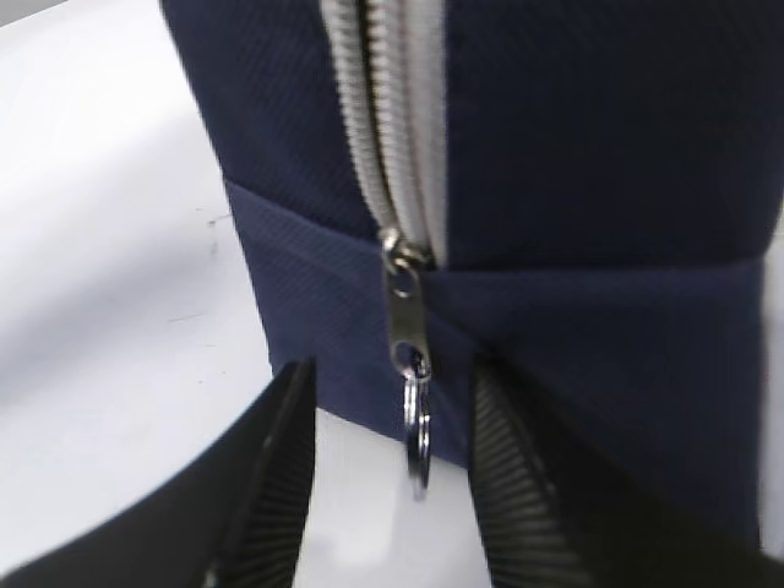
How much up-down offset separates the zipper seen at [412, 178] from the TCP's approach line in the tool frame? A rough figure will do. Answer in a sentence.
Nudge it 5 cm up.
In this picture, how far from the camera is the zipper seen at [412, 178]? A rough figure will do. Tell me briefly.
About 9 cm.
